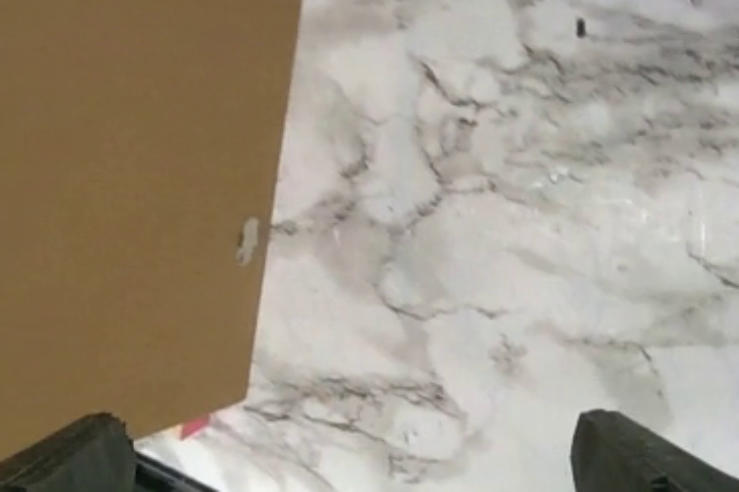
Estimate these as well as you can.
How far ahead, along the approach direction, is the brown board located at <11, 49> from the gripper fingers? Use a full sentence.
In the gripper's forward direction, the gap from the tips to the brown board located at <11, 49> measures 4.8 inches.
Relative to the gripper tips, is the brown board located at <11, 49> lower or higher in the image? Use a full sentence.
The brown board located at <11, 49> is higher in the image.
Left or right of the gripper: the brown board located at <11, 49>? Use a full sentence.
To grasp the brown board located at <11, 49>, the jaws have to slide left.
